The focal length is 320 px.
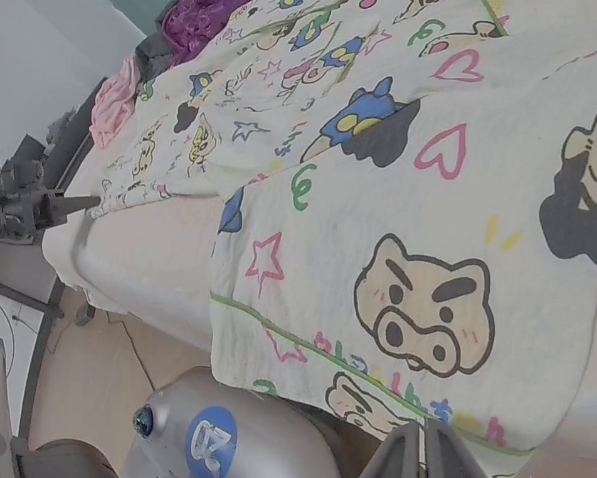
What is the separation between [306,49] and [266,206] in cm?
14.9

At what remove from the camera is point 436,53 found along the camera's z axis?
12.3 cm

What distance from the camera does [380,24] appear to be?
0.196 metres

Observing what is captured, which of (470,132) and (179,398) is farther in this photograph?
(179,398)

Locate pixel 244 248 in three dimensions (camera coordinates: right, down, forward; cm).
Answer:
(-2.7, 0.4, 16.7)

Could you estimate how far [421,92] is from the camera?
0.120 meters

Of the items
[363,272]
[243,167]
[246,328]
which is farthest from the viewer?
[243,167]

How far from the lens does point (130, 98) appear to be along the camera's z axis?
718 millimetres

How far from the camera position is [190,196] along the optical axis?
236mm

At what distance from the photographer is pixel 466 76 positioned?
0.106m

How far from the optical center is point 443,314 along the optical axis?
3.61 inches

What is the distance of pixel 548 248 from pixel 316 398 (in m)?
0.108

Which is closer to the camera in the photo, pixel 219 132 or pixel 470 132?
pixel 470 132

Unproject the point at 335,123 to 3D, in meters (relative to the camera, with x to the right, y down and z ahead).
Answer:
(0.016, -0.056, 0.154)

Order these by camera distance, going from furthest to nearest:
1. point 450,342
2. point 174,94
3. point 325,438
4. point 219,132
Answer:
point 174,94 → point 325,438 → point 219,132 → point 450,342

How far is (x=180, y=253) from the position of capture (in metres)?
0.219

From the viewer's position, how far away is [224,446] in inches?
13.67

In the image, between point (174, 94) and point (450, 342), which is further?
point (174, 94)

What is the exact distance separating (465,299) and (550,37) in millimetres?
107

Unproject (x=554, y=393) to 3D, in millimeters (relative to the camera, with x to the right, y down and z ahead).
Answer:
(66, 43, 63)

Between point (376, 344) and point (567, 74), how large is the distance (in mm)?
115

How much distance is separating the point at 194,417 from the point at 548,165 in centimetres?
46.5
